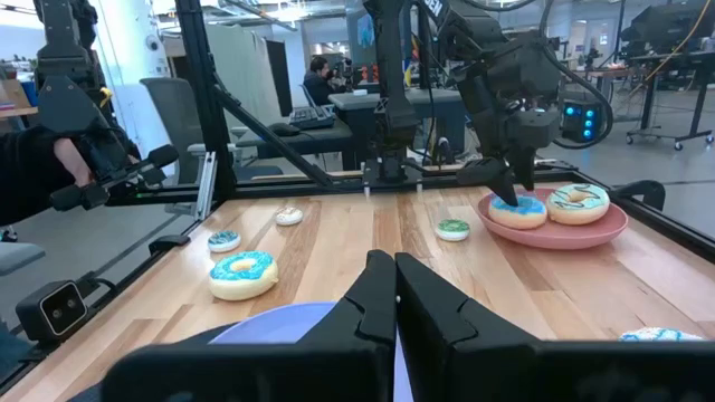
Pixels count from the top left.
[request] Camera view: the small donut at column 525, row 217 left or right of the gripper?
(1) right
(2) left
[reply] (1)
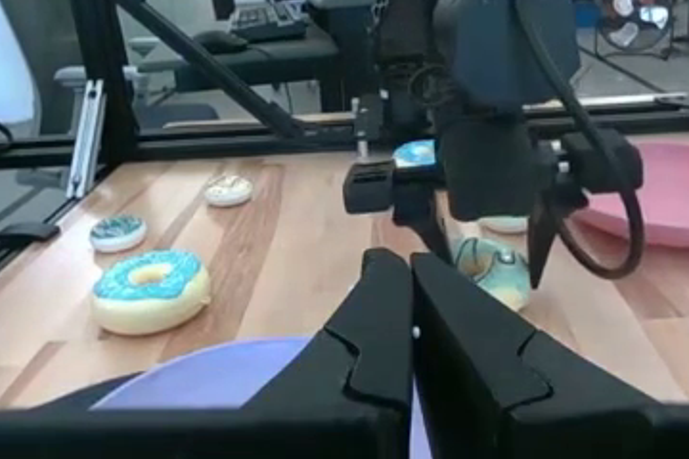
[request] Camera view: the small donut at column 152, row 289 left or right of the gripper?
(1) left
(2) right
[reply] (1)
